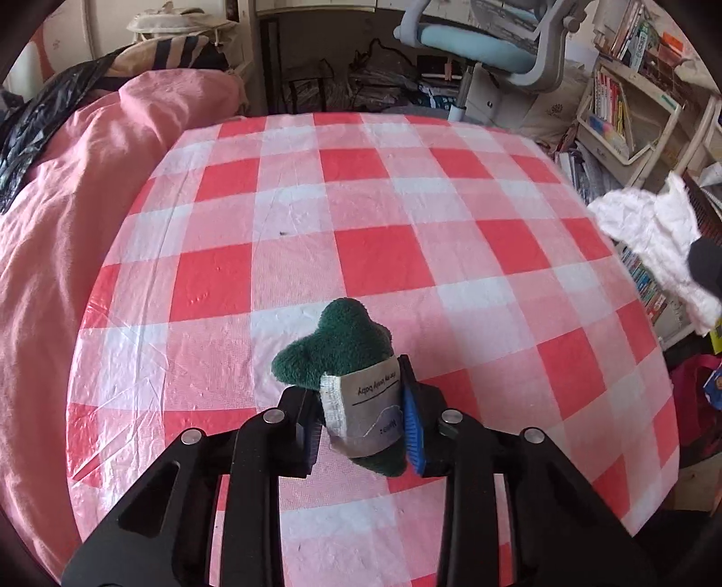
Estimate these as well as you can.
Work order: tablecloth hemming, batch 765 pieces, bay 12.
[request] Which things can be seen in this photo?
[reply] A gripper, a soft green item with a label, a checkered cloth, pink fabric, a chair, books and a crumpled white item.
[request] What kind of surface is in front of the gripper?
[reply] It is a table covered with a red and white checkered tablecloth.
[request] Need to know if the spot at <168, 236> is further from the camera than the spot at <412, 65>.
[reply] No
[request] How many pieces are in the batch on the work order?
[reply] The batch has 765 pieces.
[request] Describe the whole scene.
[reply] A black two-fingered gripper holds a soft green item with a white label above a checkered cloth. Pink fabric lies along the left side, and something white and crumpled is at the right. A chair and shelves of books are in the cluttered background.
